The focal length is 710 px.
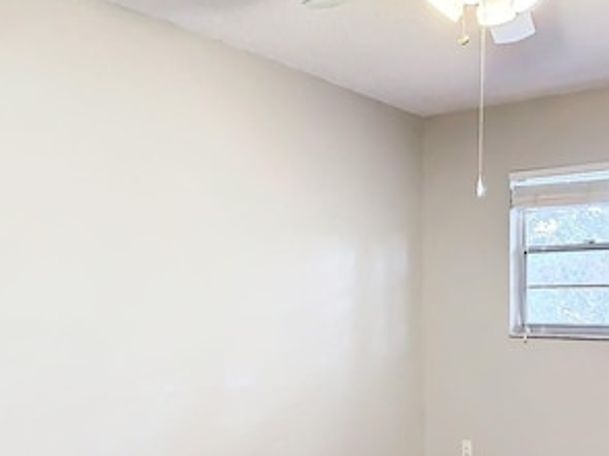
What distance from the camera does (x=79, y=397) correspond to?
271 cm

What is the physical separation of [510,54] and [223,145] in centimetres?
136

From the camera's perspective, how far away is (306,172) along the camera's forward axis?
11.9 ft

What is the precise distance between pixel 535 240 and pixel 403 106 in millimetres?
1088

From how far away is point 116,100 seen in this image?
294cm

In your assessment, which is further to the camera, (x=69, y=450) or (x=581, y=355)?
(x=581, y=355)

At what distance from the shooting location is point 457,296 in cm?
412

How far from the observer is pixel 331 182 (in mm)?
3768

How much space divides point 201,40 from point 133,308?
3.90ft

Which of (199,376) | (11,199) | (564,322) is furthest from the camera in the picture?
(564,322)

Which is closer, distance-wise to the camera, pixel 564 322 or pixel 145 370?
pixel 145 370

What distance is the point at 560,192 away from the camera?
147 inches

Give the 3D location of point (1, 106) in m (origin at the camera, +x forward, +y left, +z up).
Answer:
(2.62, 0.99, 0.39)

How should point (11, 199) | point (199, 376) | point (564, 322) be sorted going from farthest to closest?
point (564, 322) > point (199, 376) > point (11, 199)

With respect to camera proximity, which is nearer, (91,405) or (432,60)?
(91,405)

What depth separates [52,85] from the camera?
2.76 metres

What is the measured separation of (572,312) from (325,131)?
165 centimetres

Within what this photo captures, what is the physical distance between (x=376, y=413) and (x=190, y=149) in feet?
5.83

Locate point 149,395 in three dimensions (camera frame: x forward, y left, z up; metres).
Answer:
(2.91, 0.60, -0.67)

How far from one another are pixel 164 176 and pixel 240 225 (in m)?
0.43

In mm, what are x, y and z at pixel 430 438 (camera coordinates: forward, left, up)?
(4162, -765, -1285)

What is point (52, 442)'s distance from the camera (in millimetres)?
2616

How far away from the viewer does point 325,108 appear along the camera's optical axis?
149 inches
